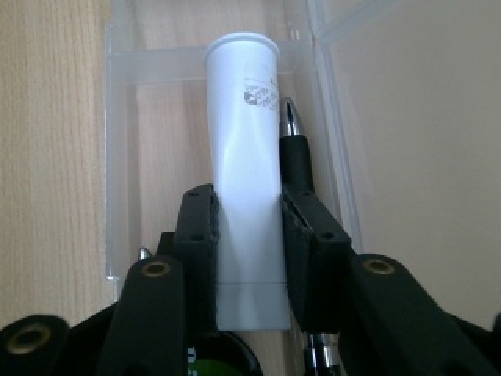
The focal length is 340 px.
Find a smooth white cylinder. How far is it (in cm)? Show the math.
Position in the image: (241, 55)
Endpoints: (240, 33), (252, 329)
Apparent span = sqrt((252 - 240)^2 + (329 - 33)^2) = 296 px
Real span: about 7.4 cm
Distance = focal length * real span / apparent span = 340 * 7.4 / 296 = 8.5 cm
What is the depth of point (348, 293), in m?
0.070
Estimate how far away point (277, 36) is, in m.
0.137
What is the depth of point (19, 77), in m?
0.132
